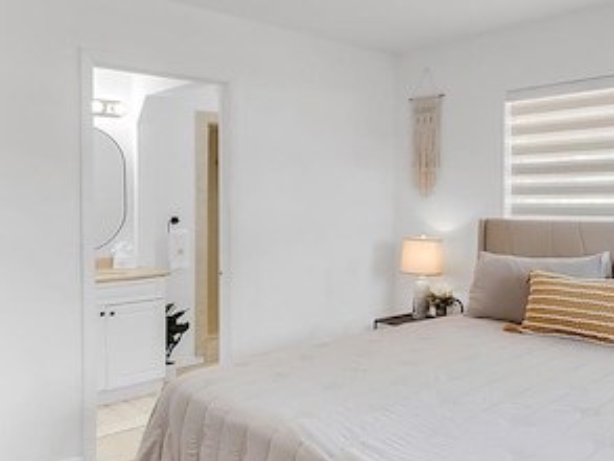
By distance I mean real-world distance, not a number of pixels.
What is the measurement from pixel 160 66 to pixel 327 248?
5.26 feet

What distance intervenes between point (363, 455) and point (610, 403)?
0.86m

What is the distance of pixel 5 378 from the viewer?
3.28 meters

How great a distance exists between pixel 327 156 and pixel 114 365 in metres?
2.01

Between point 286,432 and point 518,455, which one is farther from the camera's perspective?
point 286,432

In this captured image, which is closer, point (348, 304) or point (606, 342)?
point (606, 342)

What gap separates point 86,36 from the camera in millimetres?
3433

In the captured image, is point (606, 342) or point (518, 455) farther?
point (606, 342)

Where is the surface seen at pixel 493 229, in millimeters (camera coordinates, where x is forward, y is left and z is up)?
(3867, -1233, 6)

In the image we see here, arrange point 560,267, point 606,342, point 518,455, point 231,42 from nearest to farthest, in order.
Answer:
point 518,455 < point 606,342 < point 560,267 < point 231,42

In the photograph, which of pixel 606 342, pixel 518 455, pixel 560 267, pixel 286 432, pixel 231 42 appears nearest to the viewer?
pixel 518 455

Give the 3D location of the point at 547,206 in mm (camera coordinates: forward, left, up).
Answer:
(3630, -1518, 150)

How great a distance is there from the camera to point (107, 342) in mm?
4496

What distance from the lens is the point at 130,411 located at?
4.46 metres

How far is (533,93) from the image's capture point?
3.66 m

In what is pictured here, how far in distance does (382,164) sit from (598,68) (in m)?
1.81

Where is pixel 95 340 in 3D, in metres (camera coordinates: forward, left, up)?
(3.56, 1.06, -0.57)

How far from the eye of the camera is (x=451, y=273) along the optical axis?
4220 millimetres

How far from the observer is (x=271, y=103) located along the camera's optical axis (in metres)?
4.09

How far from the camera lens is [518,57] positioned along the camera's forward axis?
3.74m

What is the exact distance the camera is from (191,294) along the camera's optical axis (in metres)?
5.36

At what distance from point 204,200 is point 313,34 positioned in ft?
5.75

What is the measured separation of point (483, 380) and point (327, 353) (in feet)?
2.55
